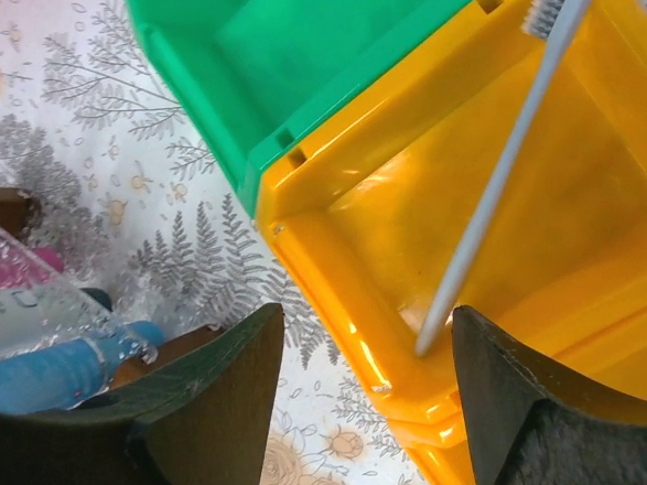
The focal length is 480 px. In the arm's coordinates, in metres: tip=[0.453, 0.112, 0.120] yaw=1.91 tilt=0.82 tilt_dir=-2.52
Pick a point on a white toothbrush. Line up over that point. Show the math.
White toothbrush: at (568, 13)
Where the gripper would land: (428, 270)
Offset right in the picture ≈ 0.059 m
Offset up in the picture ≈ 0.094 m
Picture right, in the arm's axes = (cos(yaw), sin(yaw)) = (cos(1.91), sin(1.91)) = (-0.333, 0.943)
Picture up, in the arm's axes = (-sin(yaw), cos(yaw)) = (-0.943, -0.333)
Move = offset right × picture right + offset up × picture up = 0.059 × (-0.333, 0.943) + 0.094 × (-0.943, -0.333) = (-0.108, 0.024) m
New position = tip + move = (0.453, 0.112) + (-0.108, 0.024) = (0.345, 0.136) m
Distance to move = √((-0.108)² + 0.024²) = 0.111 m
Already lined up (within 0.02 m)? 0.111 ≥ 0.02, so no
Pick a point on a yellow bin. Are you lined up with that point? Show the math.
Yellow bin: at (642, 201)
Where the gripper would land: (428, 270)
Offset right in the picture ≈ 0.101 m
Offset up in the picture ≈ 0.037 m
Picture right, in the arm's axes = (cos(yaw), sin(yaw)) = (cos(1.91), sin(1.91)) = (-0.333, 0.943)
Picture up, in the arm's axes = (-sin(yaw), cos(yaw)) = (-0.943, -0.333)
Move = offset right × picture right + offset up × picture up = 0.101 × (-0.333, 0.943) + 0.037 × (-0.943, -0.333) = (-0.069, 0.083) m
New position = tip + move = (0.453, 0.112) + (-0.069, 0.083) = (0.384, 0.195) m
Distance to move = √((-0.069)² + 0.083²) = 0.108 m
Lined up (within 0.02 m)? 0.108 ≥ 0.02, so no
